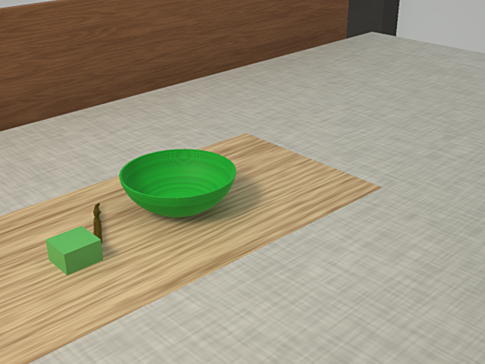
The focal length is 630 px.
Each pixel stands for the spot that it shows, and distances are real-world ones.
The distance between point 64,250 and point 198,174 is 0.26 metres.
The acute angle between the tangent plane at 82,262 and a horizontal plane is 90°.
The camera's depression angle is 26°.
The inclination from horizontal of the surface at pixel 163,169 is 55°.
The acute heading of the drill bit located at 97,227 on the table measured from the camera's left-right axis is 78°.
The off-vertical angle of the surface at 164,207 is 27°.
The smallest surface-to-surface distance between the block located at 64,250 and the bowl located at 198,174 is 0.08 metres.
